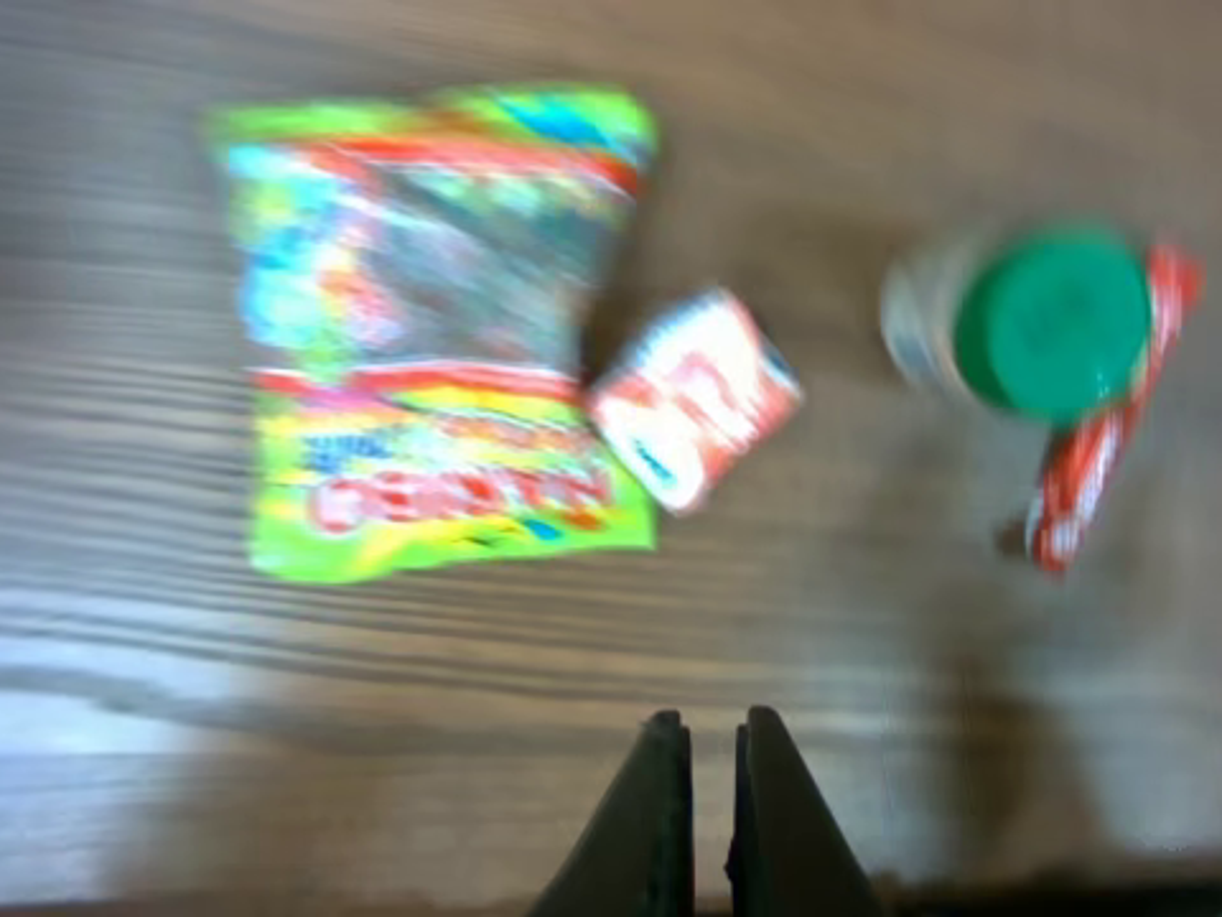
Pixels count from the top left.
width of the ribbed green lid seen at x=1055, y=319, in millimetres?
70 mm.

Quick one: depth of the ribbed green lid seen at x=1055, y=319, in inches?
11.1 in.

